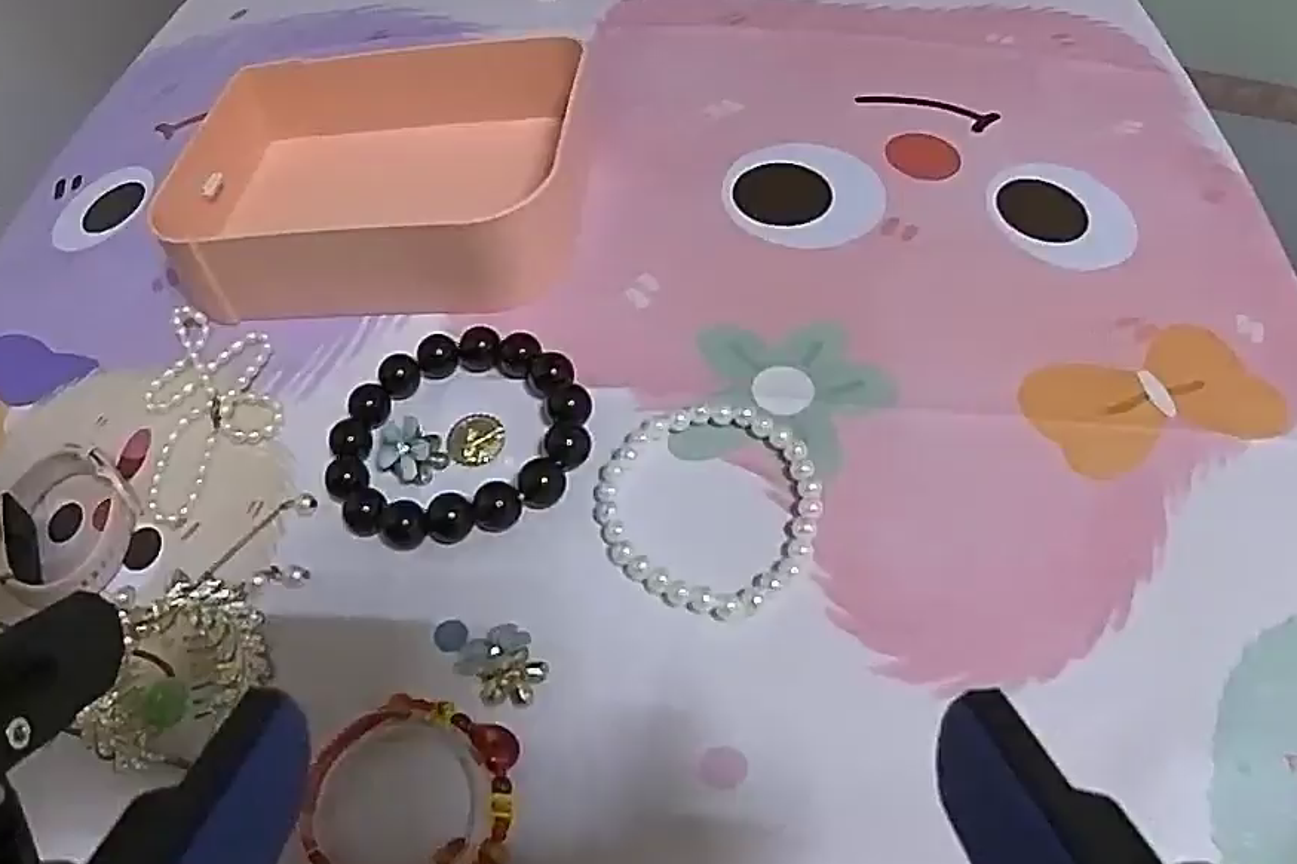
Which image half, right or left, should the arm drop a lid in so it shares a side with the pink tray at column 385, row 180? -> left
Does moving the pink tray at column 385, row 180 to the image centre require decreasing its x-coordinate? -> no
